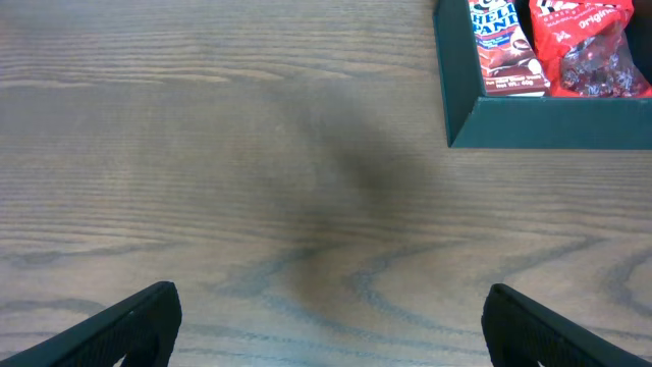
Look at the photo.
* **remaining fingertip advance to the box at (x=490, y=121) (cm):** 19.8
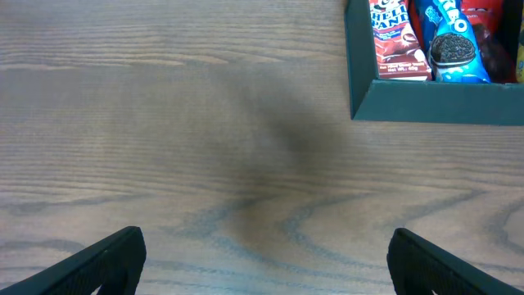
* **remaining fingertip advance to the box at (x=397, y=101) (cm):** 20.3
